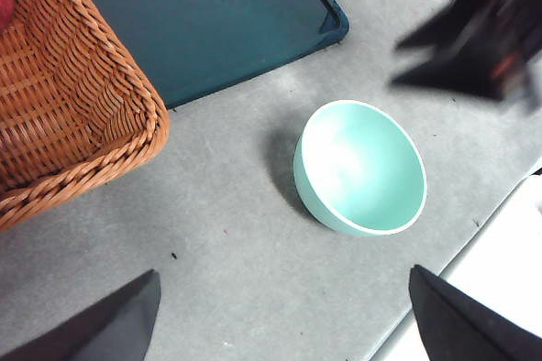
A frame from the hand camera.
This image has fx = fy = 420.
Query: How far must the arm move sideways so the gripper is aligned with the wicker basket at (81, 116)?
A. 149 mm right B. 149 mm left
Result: B.
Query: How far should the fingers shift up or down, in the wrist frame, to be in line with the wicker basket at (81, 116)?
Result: 7 mm up
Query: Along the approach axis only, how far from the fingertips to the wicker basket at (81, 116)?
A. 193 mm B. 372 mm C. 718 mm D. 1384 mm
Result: A.
